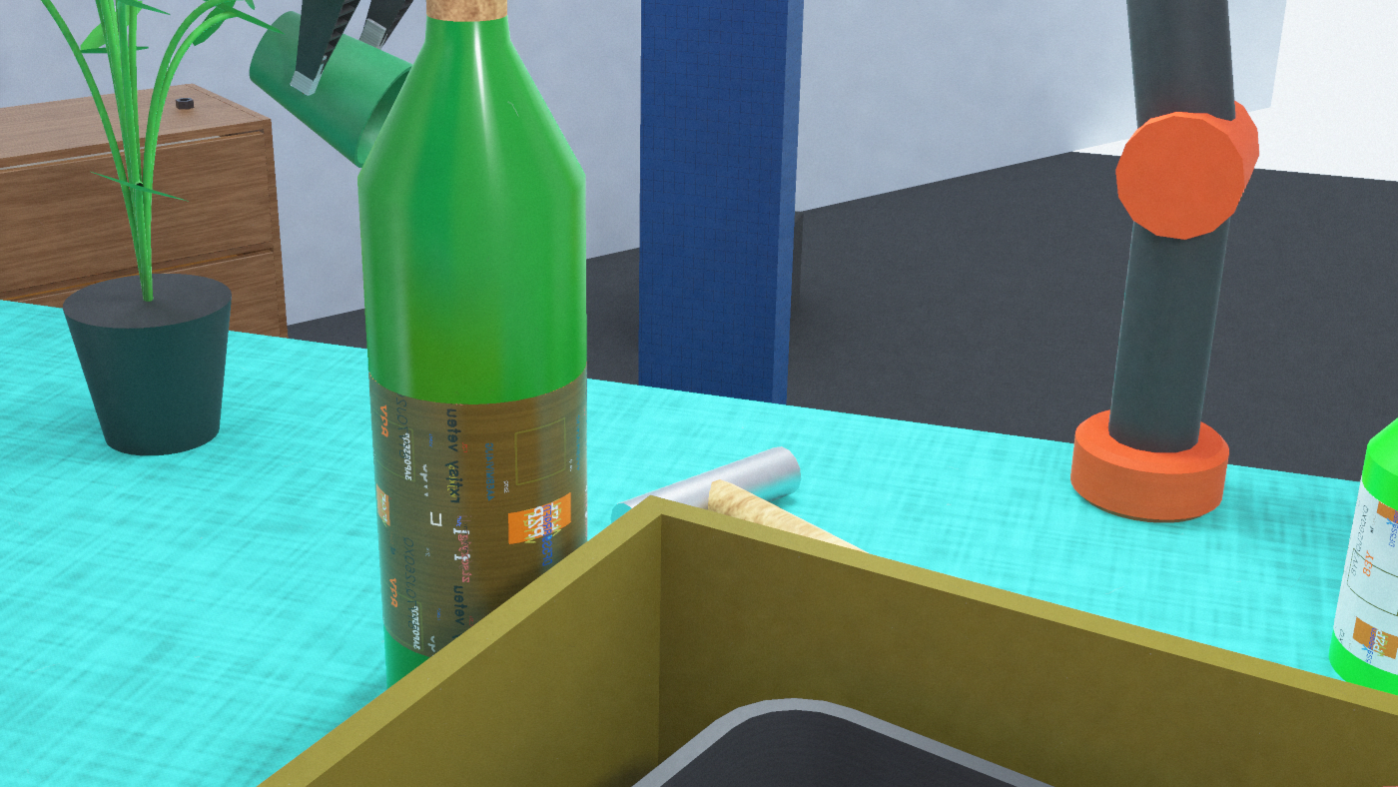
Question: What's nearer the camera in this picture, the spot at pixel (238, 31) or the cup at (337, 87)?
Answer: cup at (337, 87)

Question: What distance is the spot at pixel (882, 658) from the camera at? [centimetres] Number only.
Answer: 62.7

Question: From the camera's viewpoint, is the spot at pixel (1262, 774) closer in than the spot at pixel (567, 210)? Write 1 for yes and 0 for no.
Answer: 1

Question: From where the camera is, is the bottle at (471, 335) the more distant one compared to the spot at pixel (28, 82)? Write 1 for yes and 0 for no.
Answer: 0

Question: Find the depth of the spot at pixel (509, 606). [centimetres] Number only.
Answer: 58.8

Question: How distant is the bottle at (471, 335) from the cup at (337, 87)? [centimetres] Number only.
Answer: 43.9

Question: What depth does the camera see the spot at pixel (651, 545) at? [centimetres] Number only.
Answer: 65.3

